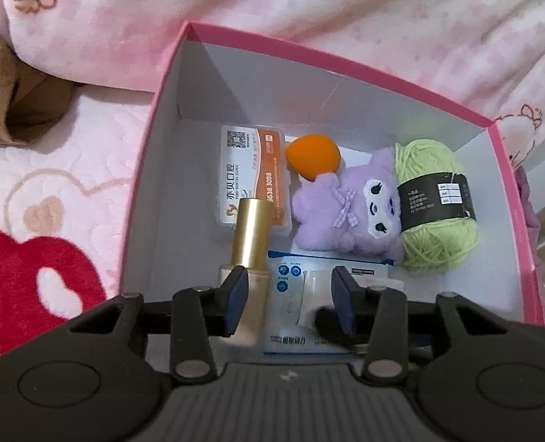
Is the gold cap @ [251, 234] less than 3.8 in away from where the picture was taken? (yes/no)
no
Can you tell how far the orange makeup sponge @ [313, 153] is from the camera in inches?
10.2
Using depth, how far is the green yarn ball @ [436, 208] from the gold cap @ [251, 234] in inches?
6.1
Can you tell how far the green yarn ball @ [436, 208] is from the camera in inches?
9.7
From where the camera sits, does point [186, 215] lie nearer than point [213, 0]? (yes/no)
no
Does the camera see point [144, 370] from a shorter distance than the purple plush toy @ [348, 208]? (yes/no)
yes
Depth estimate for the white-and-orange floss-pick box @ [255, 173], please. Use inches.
9.2
